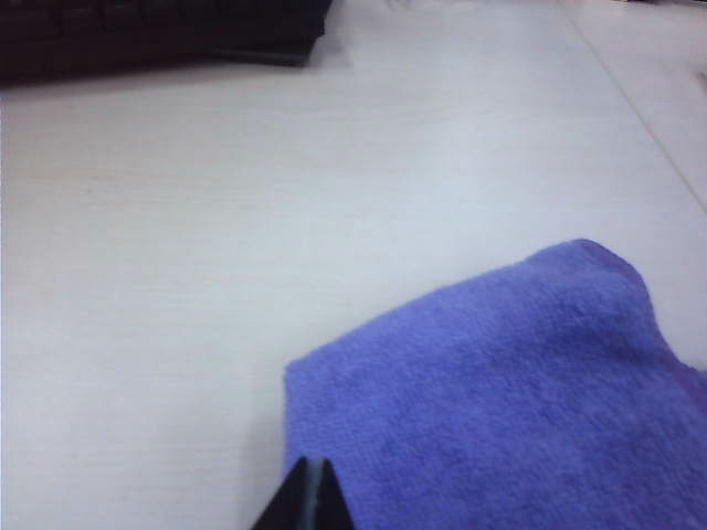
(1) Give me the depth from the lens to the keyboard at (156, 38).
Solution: Somewhere near 31.8 cm.
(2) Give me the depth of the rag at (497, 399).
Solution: Somewhere near 15.6 cm.
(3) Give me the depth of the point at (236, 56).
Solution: Somewhere near 35.6 cm.
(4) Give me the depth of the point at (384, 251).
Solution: Somewhere near 24.5 cm.
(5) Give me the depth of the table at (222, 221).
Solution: Somewhere near 25.2 cm.
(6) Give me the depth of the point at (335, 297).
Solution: Somewhere near 22.4 cm.
